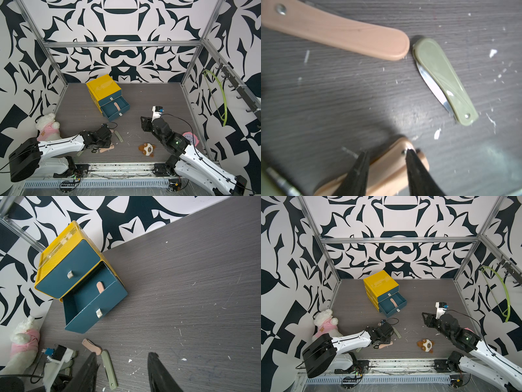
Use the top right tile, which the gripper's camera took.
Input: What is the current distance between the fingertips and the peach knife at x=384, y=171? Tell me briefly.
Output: From the end effector fingertips to the peach knife at x=384, y=171 it is 16 millimeters.
